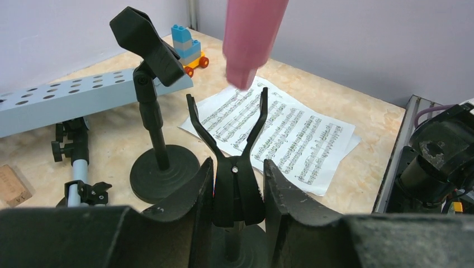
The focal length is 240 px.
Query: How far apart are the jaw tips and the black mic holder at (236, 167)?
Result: ~0.7 inches
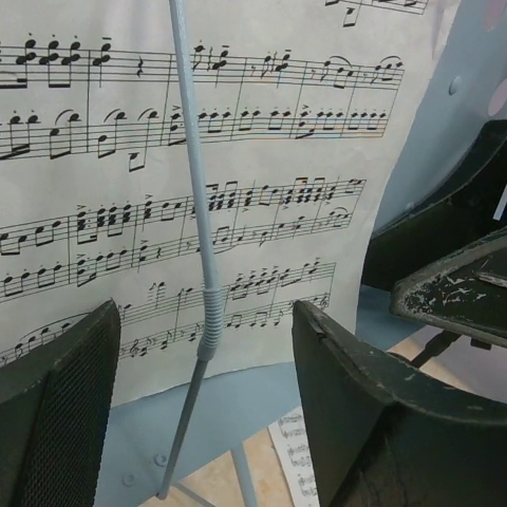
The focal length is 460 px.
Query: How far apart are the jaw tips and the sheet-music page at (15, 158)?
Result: ~2.9 inches
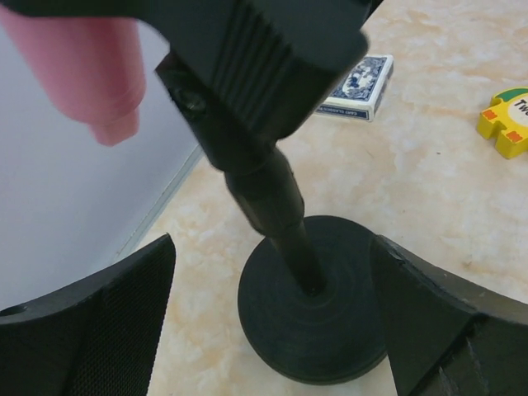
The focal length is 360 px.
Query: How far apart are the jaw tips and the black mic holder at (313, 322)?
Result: ~3.5 inches
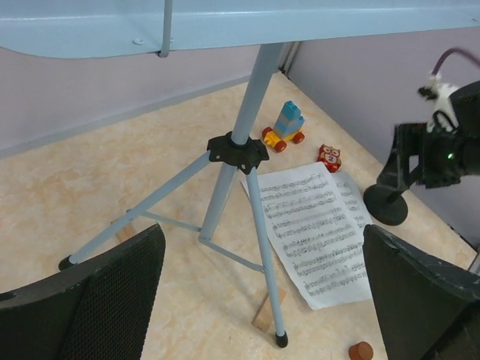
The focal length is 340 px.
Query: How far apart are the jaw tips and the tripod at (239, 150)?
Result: ~9.5 inches
